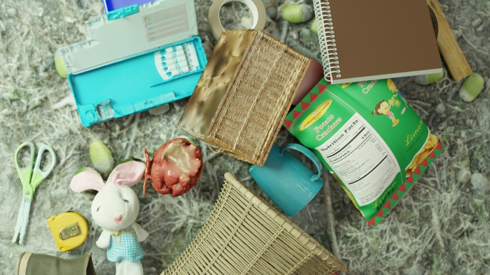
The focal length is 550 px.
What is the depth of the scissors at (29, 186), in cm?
90.9
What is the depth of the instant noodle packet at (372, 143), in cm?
91.1
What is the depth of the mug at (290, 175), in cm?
90.0
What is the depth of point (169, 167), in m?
0.825
